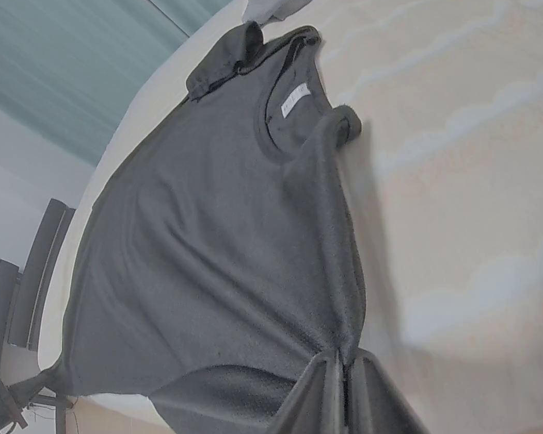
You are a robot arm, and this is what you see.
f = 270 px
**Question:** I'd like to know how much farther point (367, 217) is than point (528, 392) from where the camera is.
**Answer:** About 2.7 inches further away.

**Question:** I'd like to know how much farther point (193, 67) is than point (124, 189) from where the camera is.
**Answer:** About 6.9 inches further away.

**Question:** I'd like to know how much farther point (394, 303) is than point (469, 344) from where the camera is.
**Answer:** About 1.0 inches further away.

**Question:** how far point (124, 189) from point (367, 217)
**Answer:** Straight line: 16.6 inches.

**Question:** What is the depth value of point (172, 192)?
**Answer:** 10.8 inches from the camera.

